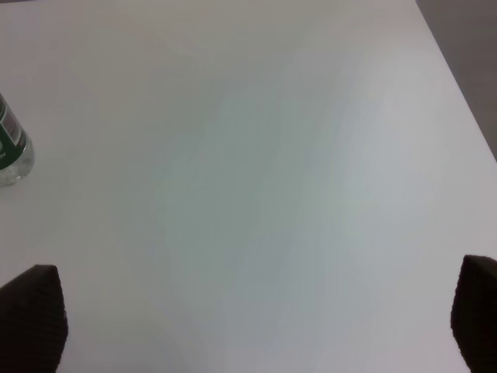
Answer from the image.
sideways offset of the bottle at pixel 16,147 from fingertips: left 20.2 cm
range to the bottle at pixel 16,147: 40.9 cm
